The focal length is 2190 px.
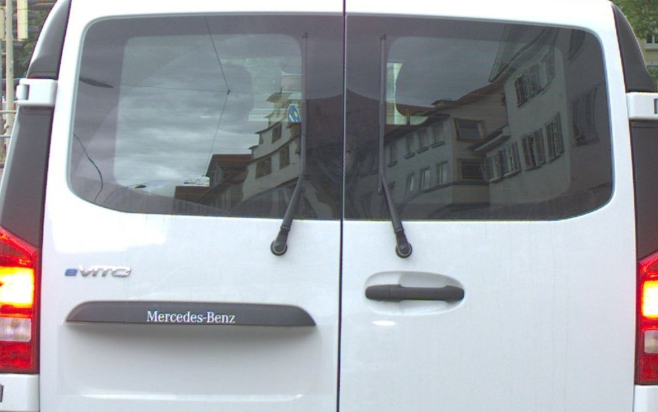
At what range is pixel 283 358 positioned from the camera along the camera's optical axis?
543 cm

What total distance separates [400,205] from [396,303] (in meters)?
0.25

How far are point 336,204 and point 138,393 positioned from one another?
673 mm

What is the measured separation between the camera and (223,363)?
5.45 meters

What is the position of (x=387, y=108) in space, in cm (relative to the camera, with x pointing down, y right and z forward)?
(-24, 15, 546)

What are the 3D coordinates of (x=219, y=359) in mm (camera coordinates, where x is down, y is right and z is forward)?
(376, -271, 5431)

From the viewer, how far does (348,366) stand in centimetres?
548

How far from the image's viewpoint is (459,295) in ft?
18.0

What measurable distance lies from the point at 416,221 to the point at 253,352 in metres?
0.52

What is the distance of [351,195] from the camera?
5398 mm

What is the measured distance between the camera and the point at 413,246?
17.8ft

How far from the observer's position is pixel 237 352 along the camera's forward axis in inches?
215

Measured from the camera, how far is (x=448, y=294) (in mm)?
5435

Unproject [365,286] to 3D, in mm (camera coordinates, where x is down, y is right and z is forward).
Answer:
(198, 90, 5430)

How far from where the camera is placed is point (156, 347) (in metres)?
5.47
